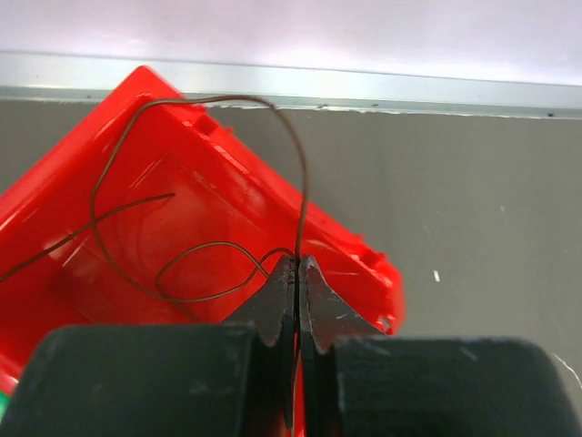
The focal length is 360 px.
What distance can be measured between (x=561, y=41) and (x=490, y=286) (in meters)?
0.178

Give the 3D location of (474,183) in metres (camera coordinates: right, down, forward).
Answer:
(0.131, -0.026, 0.260)

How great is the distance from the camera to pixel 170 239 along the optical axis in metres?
0.202

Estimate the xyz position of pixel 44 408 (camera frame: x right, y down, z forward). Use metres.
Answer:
(-0.021, 0.016, 0.030)

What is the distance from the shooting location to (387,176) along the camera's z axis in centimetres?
24.3

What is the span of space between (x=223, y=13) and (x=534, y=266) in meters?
0.275

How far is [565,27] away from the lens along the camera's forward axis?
0.754ft

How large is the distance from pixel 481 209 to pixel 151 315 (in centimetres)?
23.3

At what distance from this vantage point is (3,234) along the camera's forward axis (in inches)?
5.17

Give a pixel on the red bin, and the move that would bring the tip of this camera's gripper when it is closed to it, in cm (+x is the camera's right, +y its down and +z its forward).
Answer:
(228,205), offset (-4.1, -2.7, 6.1)

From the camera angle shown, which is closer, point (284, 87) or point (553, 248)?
point (284, 87)

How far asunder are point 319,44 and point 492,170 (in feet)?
0.515

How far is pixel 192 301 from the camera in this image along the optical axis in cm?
20.0

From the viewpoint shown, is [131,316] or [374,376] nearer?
[374,376]

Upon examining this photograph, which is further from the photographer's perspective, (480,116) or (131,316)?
(480,116)

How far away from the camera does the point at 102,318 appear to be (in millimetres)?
189

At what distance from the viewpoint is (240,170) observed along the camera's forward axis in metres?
0.160

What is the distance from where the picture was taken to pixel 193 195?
0.207 metres
